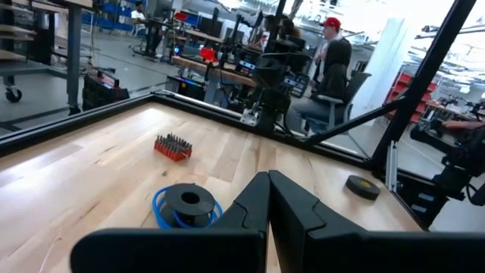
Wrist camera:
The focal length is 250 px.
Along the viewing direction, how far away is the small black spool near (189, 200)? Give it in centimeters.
34 cm.

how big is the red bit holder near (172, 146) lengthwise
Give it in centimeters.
7 cm.

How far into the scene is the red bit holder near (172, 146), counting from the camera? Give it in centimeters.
47 cm.

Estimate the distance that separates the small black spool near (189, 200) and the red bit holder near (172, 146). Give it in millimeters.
166 mm.

